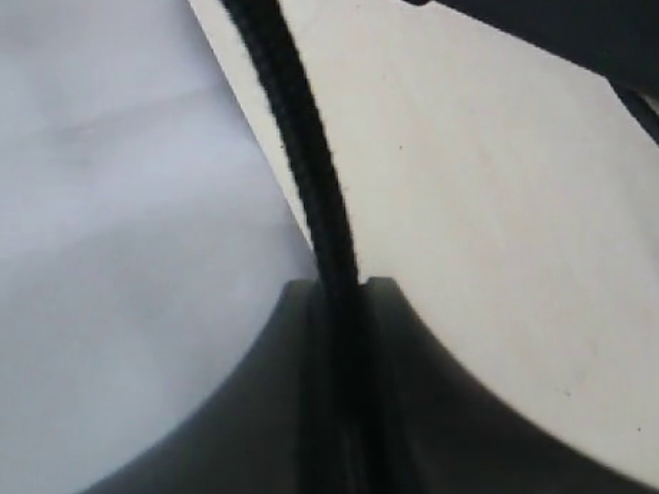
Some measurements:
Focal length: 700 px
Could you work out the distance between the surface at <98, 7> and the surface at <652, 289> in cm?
36.1 centimeters.
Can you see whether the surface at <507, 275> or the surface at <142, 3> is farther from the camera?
The surface at <142, 3>.
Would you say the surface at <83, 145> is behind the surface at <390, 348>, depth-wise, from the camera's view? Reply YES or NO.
YES.
